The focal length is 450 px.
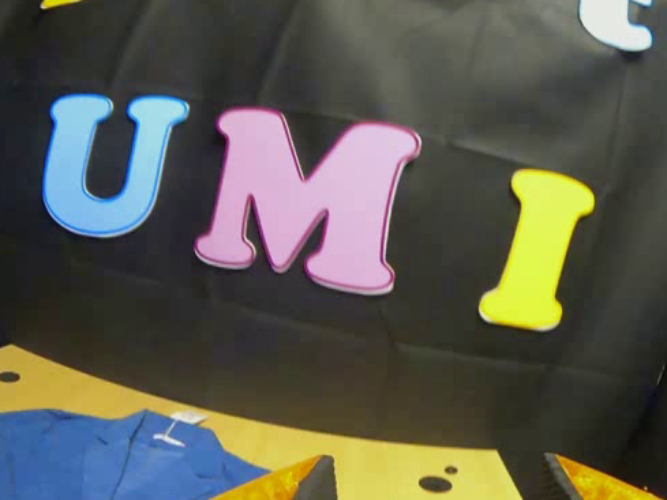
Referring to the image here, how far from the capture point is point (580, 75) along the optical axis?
2.226ft

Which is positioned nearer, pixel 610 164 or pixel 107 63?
pixel 610 164

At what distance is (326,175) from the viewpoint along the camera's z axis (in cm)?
73.5

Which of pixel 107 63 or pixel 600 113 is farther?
pixel 107 63

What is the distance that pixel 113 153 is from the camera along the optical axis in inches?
30.99

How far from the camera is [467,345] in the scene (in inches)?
29.02

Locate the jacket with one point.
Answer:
[77, 477]

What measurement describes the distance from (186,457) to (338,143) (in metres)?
0.628

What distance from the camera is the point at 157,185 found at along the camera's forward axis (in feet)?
2.561

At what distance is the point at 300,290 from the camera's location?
2.495 feet

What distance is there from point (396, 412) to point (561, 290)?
405 millimetres

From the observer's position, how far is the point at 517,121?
0.699m

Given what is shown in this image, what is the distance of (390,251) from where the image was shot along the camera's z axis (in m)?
0.735

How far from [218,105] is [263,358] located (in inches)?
20.96

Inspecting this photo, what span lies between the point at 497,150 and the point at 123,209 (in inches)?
27.94

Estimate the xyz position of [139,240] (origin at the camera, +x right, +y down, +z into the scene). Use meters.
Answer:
(-0.380, -0.026, 0.792)

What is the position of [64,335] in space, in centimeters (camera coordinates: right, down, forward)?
(-62.2, 19.8, 83.7)
